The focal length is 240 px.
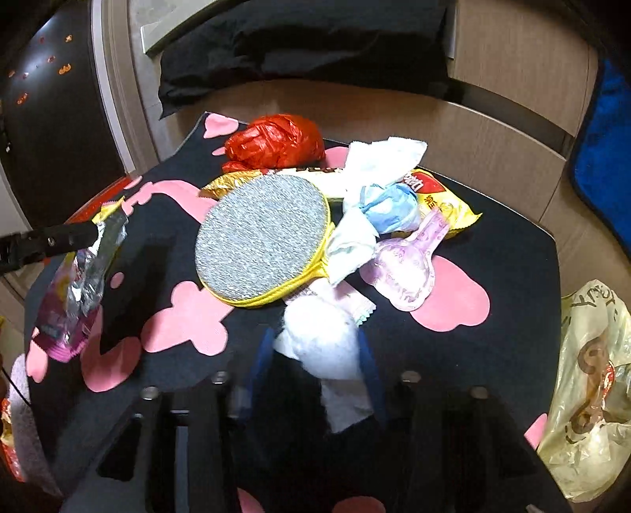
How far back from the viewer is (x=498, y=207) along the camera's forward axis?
209 mm

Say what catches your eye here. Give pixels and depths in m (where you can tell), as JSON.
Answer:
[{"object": "gold snack wrapper", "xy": [445, 197], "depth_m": 0.176}, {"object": "pale yellow plastic bag", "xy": [592, 387]}, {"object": "white paper wad", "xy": [323, 336], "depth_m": 0.110}]

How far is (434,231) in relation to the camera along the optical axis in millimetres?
157

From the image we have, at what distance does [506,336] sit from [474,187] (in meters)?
0.191

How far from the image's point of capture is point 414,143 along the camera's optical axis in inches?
5.85

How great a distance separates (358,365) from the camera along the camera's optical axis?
0.352 ft

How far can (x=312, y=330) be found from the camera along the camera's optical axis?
0.366 ft

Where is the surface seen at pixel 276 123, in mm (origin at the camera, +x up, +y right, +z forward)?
(141, -37, 206)

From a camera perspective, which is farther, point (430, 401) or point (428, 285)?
point (428, 285)

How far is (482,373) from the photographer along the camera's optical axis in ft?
0.371

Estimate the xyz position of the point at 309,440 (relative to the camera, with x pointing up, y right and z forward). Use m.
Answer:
(-0.089, -0.002, 0.103)

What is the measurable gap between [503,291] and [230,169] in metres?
0.275

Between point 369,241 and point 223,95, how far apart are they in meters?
0.467

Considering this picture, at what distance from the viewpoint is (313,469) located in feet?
0.301

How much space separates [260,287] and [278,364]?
0.047 m

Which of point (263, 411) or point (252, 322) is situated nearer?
point (263, 411)

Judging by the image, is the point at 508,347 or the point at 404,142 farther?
the point at 404,142

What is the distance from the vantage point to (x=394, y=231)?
0.533 ft
